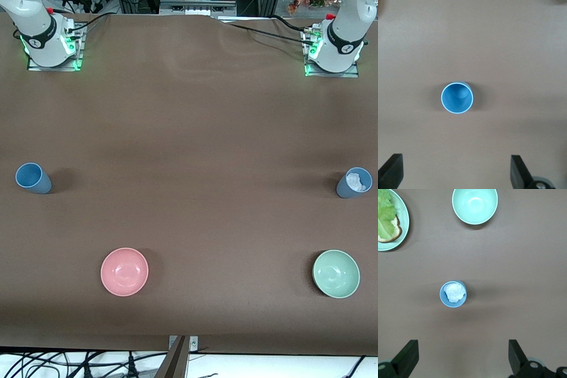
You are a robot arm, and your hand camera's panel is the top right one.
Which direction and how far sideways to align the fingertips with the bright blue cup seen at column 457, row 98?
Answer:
0.025 m left, roughly.
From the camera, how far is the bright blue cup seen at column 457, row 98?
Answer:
Approximately 0.553 m.
